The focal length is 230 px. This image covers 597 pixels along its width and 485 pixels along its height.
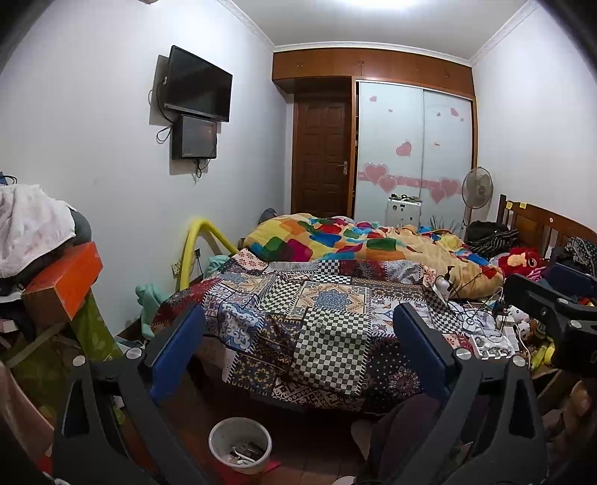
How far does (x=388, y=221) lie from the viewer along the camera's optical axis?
2.194 metres

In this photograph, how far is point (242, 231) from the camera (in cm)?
226.1

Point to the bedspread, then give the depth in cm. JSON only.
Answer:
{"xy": [321, 299], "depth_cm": 74.7}

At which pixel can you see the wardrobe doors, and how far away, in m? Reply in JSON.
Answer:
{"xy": [410, 149], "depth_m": 2.231}

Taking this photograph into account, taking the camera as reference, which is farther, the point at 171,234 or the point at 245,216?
the point at 245,216

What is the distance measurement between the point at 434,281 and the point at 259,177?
2.174 metres

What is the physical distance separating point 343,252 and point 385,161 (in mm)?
1800

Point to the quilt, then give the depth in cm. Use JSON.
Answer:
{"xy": [336, 239], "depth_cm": 122.5}

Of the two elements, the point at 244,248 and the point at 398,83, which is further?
the point at 398,83

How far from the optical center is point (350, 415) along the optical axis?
71.2 centimetres

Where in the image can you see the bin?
[241,444]

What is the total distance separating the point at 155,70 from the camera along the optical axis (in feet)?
2.822

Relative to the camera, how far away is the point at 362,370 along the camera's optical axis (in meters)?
0.526

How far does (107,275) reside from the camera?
2.815 feet

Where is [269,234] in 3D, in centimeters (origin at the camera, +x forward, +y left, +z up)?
(121.6, 15.7, 3.3)

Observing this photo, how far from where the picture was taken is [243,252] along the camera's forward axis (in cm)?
113.5

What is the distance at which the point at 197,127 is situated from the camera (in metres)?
1.289

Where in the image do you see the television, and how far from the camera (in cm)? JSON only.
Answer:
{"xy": [198, 84], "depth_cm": 115.1}

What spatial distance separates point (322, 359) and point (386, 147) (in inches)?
94.53

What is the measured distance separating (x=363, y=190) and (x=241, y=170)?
1.346 m

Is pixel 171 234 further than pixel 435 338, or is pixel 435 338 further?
pixel 171 234

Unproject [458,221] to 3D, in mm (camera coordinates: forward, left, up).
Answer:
(2275, -1915, 230)
